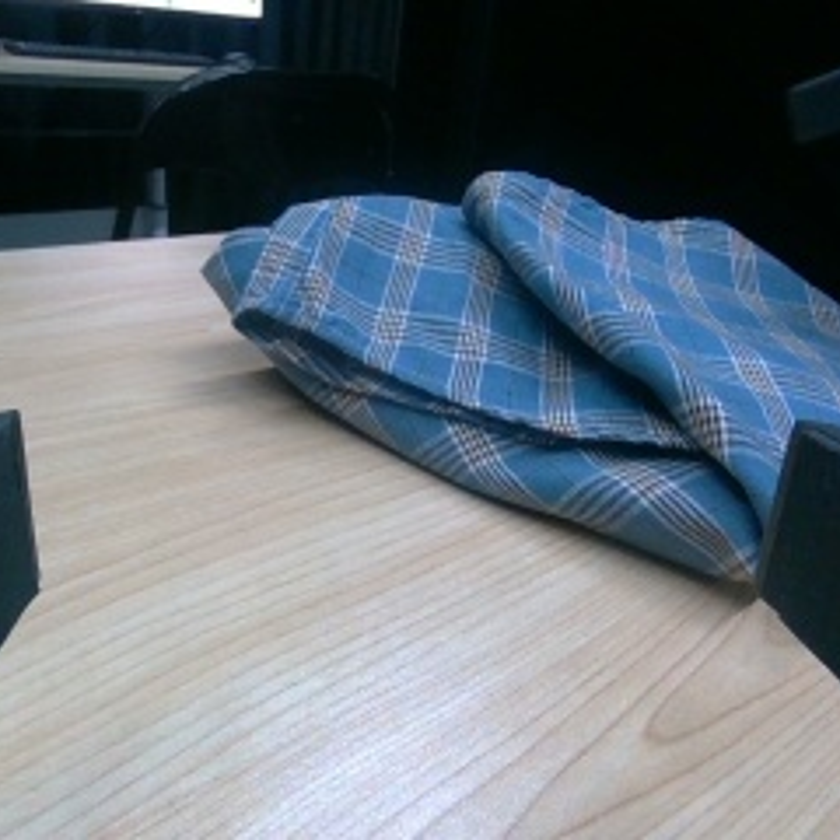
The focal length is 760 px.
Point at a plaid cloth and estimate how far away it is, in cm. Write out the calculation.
Location: (393, 295)
Edge pixels: (227, 235), (774, 431)
Apparent size = √((774 - 227)² + (431 - 235)²) = 581 px
True size ≈ 21.7 cm
Distance = focal length · true size / apparent size = 760 · 21.7 / 581 = 28.4 cm
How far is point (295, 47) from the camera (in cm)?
195.3
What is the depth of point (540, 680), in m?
0.185
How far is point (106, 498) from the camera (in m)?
0.244
